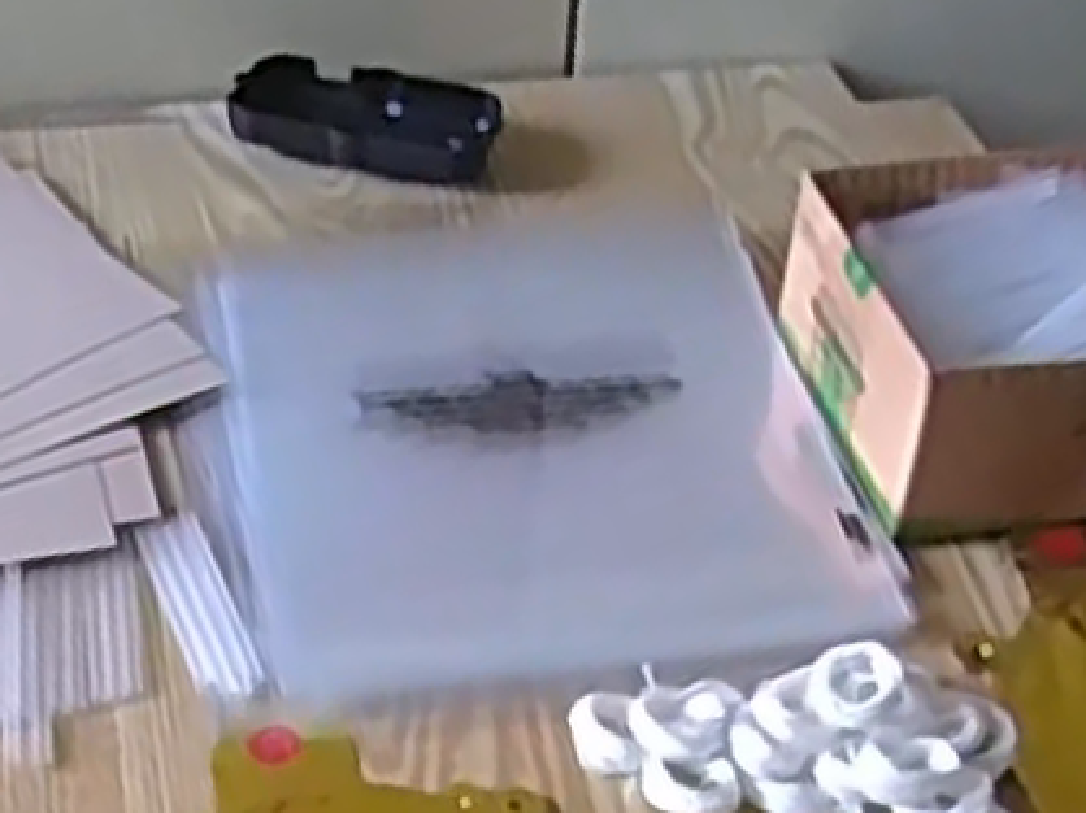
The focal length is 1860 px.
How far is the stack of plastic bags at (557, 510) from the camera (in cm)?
64.6
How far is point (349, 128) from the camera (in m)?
0.75
